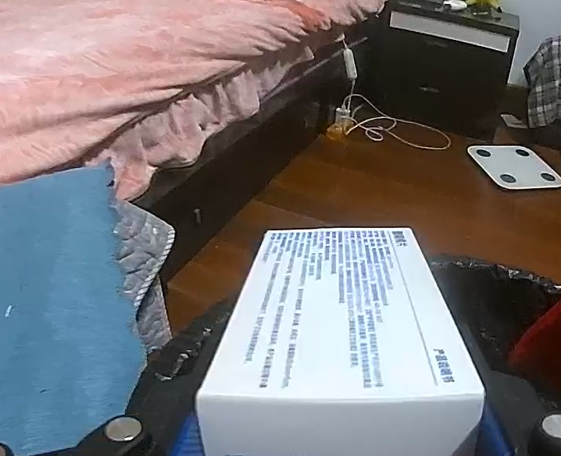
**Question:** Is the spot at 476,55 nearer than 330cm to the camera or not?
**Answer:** yes

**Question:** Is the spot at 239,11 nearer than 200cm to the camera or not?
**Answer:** yes

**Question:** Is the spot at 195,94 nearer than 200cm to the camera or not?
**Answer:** yes

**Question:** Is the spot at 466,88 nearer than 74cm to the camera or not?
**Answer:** no

